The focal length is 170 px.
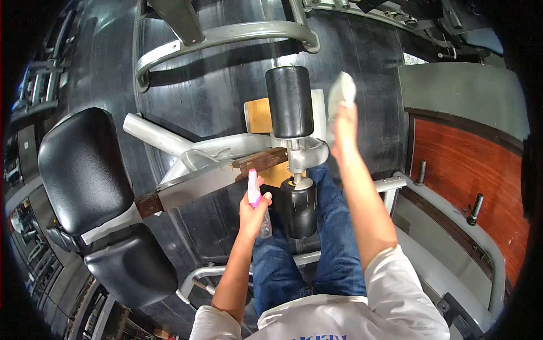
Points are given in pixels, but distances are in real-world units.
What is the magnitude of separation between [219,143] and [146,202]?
21.92 inches

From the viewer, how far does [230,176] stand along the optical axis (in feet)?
1.624

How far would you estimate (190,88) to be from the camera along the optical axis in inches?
31.29

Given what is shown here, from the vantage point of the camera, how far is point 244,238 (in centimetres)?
38.1

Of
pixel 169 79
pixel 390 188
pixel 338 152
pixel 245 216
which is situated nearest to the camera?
pixel 338 152

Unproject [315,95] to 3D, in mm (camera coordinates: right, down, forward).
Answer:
(226, -407, 763)

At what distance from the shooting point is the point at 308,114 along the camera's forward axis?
436 millimetres

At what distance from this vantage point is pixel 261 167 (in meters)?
0.567

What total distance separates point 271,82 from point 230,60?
543mm

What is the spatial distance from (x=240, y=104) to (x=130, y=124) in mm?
682

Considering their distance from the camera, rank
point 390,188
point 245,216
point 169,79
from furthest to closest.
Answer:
point 390,188 > point 169,79 > point 245,216

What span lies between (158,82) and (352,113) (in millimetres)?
1016

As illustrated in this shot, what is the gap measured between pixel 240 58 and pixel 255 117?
360mm

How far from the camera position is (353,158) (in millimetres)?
315

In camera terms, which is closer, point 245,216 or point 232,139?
point 245,216

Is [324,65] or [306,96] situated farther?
[324,65]

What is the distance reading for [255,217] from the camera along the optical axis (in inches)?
15.09

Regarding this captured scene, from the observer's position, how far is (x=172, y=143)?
0.839 m

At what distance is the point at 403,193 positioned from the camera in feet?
3.617

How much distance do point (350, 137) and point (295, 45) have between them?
76.8 cm

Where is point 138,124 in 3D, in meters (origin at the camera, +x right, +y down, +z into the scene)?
(-0.767, -0.314, 0.767)

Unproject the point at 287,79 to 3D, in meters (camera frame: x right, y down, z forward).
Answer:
(0.045, -0.252, 0.389)

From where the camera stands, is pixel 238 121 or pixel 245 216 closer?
pixel 245 216
